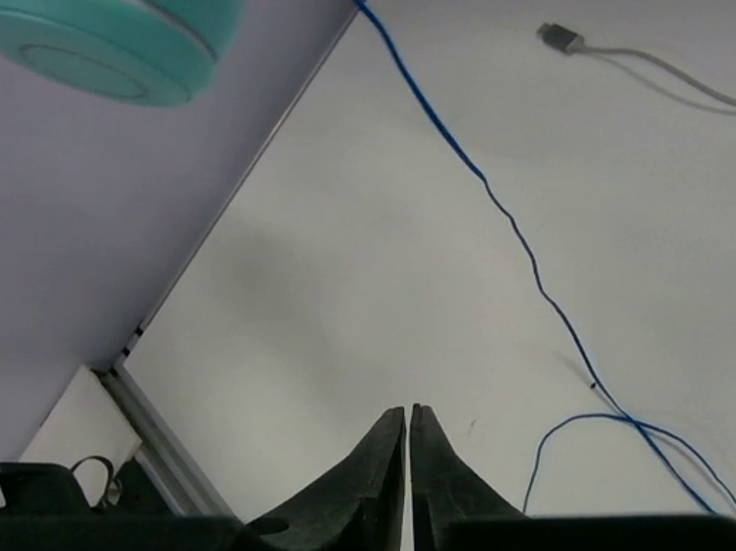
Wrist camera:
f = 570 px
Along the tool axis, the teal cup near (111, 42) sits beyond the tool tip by 9 cm.
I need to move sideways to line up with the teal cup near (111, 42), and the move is 8 cm to the left.
